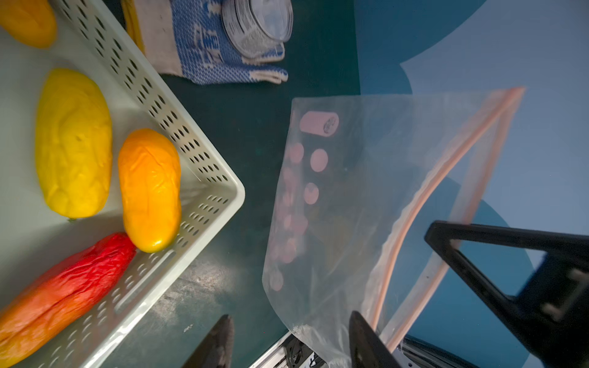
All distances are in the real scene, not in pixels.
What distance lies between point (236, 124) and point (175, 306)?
247 millimetres

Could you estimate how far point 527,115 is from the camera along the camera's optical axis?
1.152 ft

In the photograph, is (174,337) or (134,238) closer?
(134,238)

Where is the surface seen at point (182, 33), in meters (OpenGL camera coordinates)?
(-0.125, 0.180, -0.238)

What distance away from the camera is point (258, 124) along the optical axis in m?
0.327

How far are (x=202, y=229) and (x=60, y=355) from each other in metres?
0.151

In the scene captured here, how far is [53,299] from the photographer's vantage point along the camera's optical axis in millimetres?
163

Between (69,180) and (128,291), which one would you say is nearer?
(69,180)

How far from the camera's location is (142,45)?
0.216m

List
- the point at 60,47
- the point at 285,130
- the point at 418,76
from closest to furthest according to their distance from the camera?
1. the point at 60,47
2. the point at 285,130
3. the point at 418,76

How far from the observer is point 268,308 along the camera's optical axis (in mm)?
374

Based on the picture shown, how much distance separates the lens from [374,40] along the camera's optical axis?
18.35 inches

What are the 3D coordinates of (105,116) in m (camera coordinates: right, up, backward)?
(-0.169, 0.072, -0.188)

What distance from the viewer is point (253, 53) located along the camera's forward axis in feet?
0.914

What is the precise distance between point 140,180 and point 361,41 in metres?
0.535

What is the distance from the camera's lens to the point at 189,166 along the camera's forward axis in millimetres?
263

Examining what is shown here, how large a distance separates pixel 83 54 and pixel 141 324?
27.5cm

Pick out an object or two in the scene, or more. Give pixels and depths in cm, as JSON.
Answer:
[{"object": "tin can", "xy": [258, 25], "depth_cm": 24.0}, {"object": "blue-and-white glove", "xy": [210, 47], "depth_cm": 26.1}]
